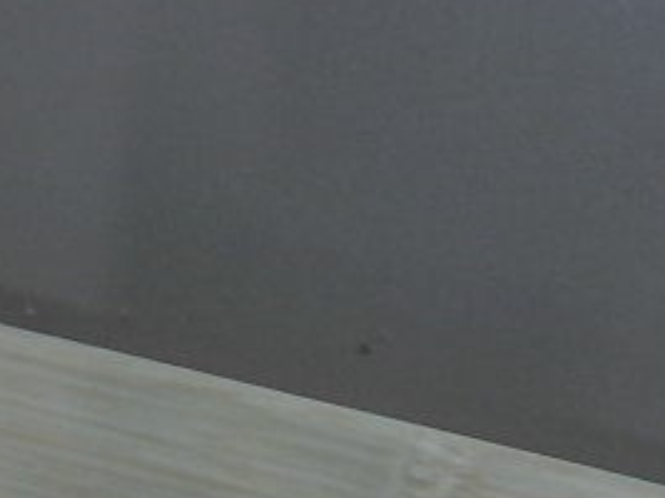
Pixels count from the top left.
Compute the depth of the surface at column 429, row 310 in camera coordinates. 0.256 m.
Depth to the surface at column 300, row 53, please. 0.265 m.
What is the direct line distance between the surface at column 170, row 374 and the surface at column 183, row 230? 0.035 m.
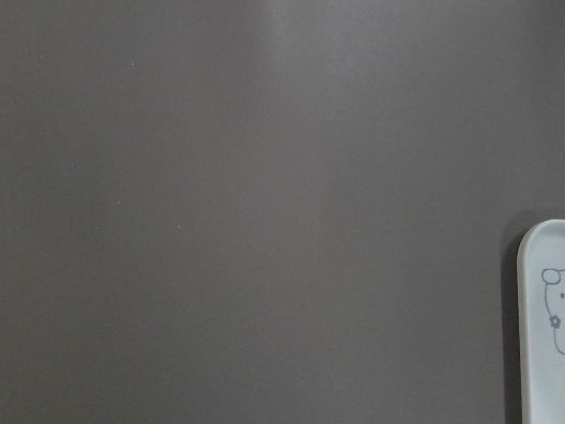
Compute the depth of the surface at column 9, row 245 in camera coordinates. 0.256 m.
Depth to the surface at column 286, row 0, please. 0.328 m.
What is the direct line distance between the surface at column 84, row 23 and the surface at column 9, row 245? 0.131 m.
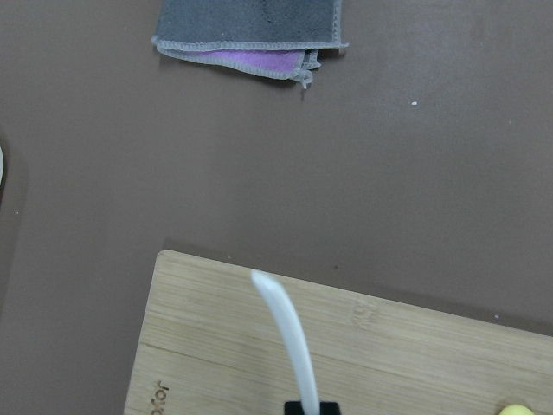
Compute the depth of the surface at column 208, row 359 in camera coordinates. 0.266 m.
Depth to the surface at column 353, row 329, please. 0.254 m.
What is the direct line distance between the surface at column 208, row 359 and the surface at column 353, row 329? 0.098 m.
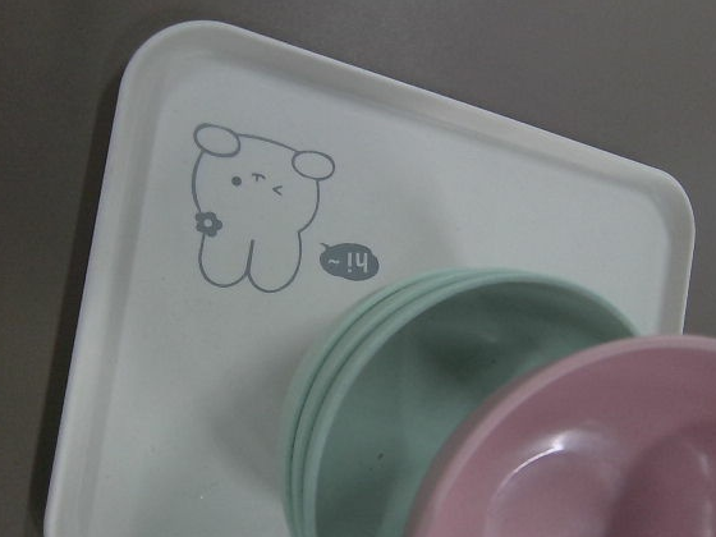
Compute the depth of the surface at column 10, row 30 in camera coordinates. 0.208 m.
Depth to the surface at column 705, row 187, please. 0.359 m.
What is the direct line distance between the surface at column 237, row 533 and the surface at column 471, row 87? 0.227 m.
